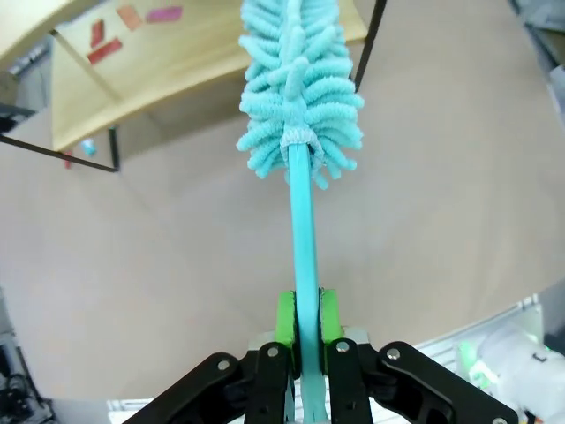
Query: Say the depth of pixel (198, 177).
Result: 0.474 m.
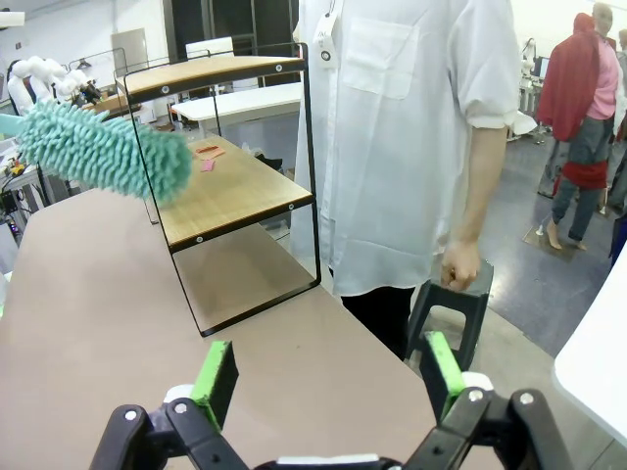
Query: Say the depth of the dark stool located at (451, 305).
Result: 1.221 m.
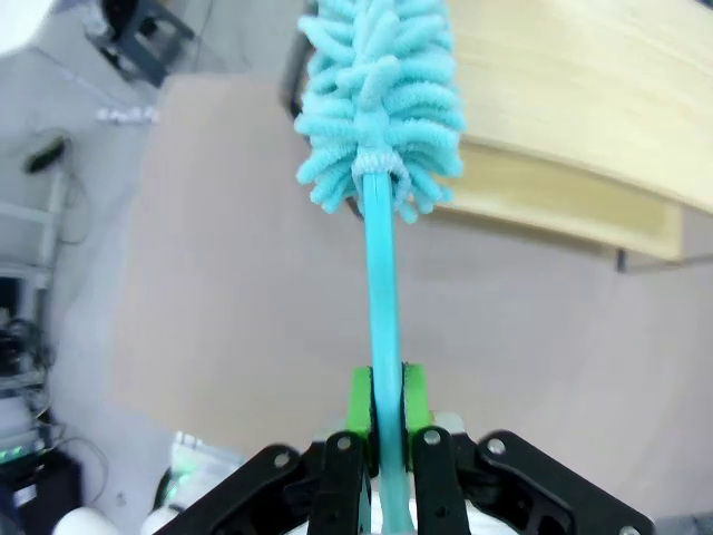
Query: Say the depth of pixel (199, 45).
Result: 1.644 m.
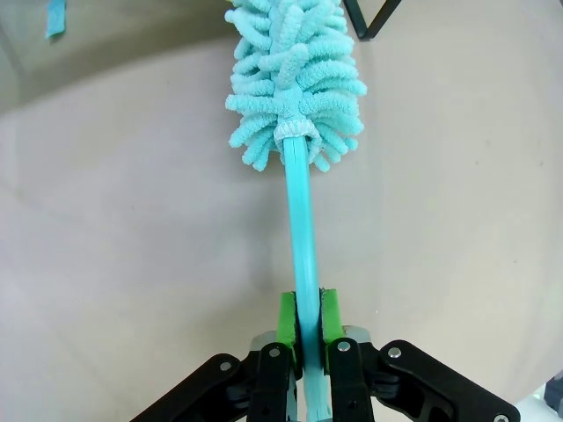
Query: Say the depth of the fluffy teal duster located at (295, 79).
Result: 0.132 m.
